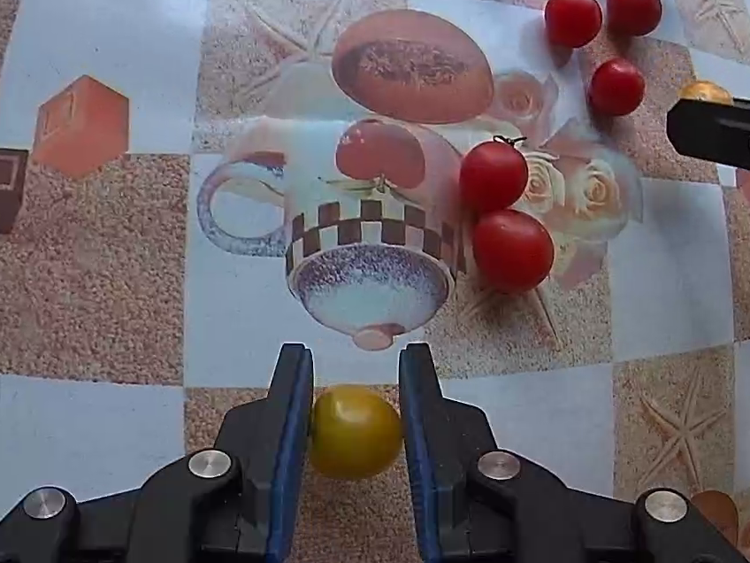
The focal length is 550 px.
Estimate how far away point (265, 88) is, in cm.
15.8
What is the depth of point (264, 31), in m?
0.16
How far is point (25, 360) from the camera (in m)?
0.13
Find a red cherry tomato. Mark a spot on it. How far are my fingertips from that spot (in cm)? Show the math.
Where the fingertips would meet: pixel (355, 361), depth ≈ 13.1 cm
Red cherry tomato: pixel (516, 251), depth ≈ 14.4 cm
Ahead = object depth − fingertip depth = 14.4 − 13.1 = 1.3 cm
Right of the fingertips ≈ 4.3 cm
Down from the fingertips ≈ -2.6 cm
Total distance = √(ahead² + right² + down²) = √(1.3² + 4.3² + (-2.6)²) = 5.2 cm
